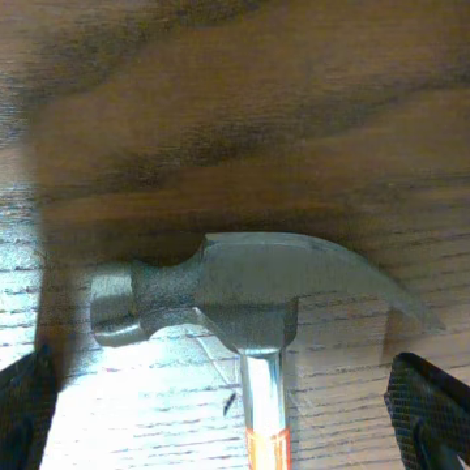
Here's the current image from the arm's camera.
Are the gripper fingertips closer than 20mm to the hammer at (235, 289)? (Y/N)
N.

